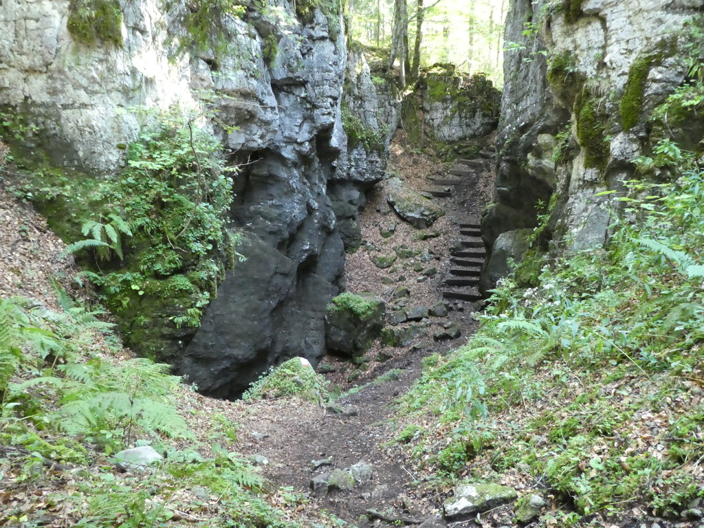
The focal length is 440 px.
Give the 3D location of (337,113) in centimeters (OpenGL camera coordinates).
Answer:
(-47, 484, -1426)

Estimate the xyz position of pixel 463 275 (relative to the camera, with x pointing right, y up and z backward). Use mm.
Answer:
(4061, -412, -16172)

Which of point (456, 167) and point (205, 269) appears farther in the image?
point (456, 167)

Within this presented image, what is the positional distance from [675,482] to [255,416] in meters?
5.52

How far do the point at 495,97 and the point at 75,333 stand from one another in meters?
21.7

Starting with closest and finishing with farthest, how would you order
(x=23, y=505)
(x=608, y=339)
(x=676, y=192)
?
(x=23, y=505), (x=608, y=339), (x=676, y=192)

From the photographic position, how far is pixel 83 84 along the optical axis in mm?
7496

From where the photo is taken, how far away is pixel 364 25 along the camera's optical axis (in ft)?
80.0

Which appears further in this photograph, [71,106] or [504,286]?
[504,286]

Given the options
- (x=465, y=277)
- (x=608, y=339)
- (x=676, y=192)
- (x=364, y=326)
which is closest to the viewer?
(x=608, y=339)

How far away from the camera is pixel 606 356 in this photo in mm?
4195

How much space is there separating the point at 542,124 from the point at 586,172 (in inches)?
121

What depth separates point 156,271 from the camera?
7.87 metres

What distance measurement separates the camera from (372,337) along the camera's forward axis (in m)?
13.5

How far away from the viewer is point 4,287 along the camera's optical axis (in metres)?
5.72

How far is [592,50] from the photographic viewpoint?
8.34m

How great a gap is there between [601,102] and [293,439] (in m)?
7.88

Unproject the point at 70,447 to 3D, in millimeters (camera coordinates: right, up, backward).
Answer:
(-2061, -1346, -3256)

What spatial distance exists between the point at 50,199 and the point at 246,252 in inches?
183

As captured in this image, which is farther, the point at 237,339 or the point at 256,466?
the point at 237,339

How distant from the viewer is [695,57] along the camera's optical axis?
6676mm

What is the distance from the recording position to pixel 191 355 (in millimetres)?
8750

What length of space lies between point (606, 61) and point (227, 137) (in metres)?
8.16
